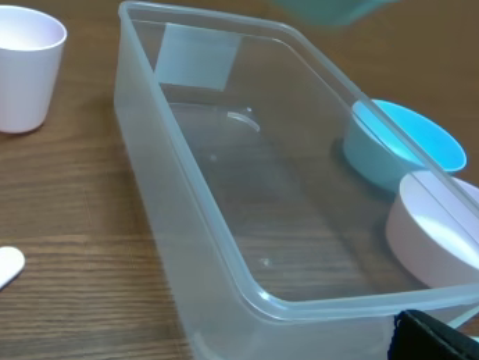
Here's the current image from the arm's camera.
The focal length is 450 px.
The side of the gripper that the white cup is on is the left.
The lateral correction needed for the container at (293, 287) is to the right.
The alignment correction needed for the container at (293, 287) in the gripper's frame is 86 mm right and 148 mm down.
